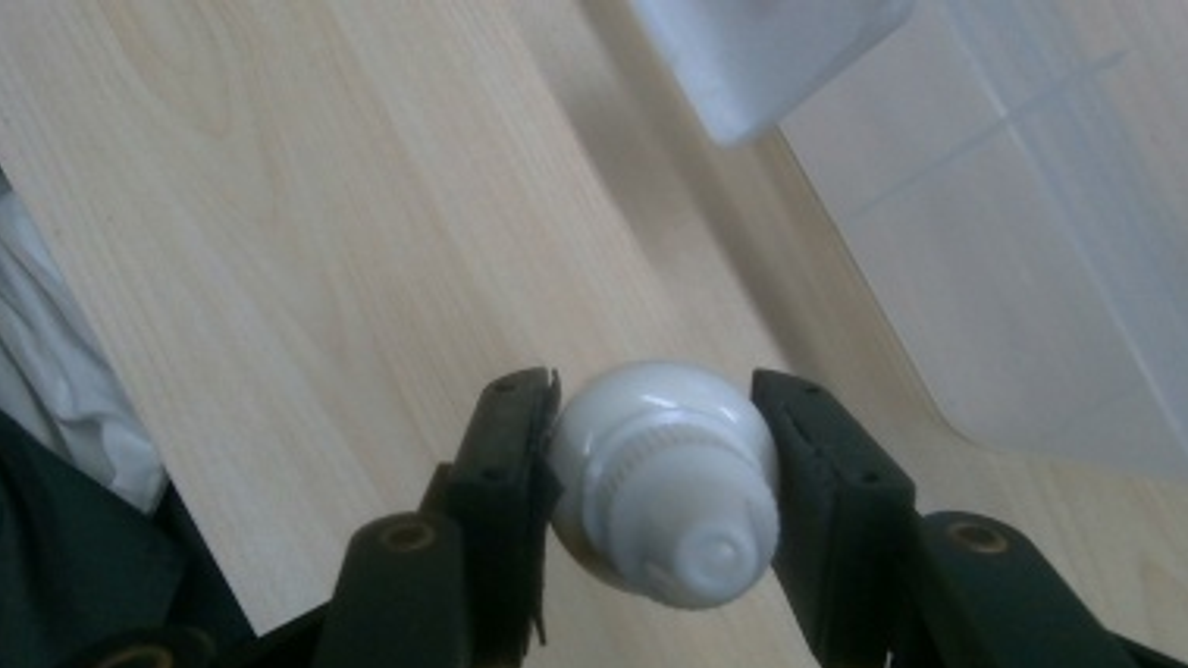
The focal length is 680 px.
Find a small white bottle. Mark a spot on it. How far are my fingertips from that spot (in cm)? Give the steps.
Where the fingertips would meet: at (639, 415), depth ≈ 11.2 cm
Small white bottle: at (662, 446), depth ≈ 7.8 cm
Ahead = object depth - fingertip depth = 7.8 - 11.2 = -3.4 cm
Right of the fingertips ≈ 0.0 cm
Down from the fingertips ≈ 0.2 cm
Straight-line distance = √(ahead² + right² + down²) = √((-3.4)² + 0.0² + 0.2²) = 3.4 cm
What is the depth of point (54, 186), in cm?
20.3
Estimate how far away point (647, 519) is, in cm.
7.4
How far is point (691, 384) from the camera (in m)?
0.088
